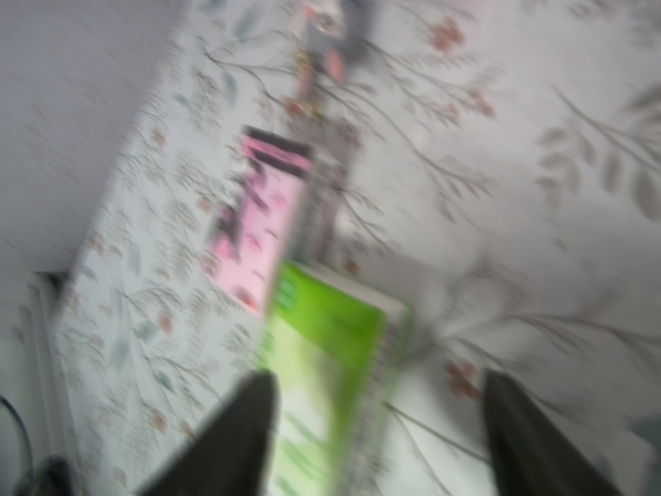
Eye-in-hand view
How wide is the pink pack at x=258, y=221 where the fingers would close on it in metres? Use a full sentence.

Measured across, the pink pack at x=258, y=221 comes to 0.06 meters.

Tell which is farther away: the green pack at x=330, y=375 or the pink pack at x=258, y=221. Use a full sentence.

Of the green pack at x=330, y=375 and the pink pack at x=258, y=221, the one sitting further away is the pink pack.

